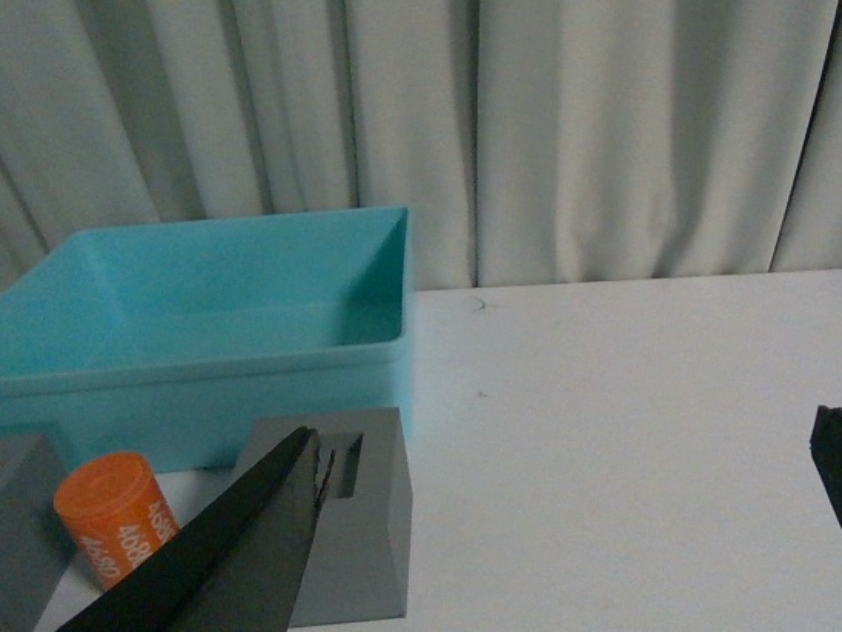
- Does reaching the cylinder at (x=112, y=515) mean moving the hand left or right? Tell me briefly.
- The answer is left.
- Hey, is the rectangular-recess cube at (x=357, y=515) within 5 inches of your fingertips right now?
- no
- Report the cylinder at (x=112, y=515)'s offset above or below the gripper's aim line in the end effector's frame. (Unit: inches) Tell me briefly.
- Go 7.6 inches down.
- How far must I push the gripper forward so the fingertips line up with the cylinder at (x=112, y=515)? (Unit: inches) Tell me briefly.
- About 5.7 inches along the axis.
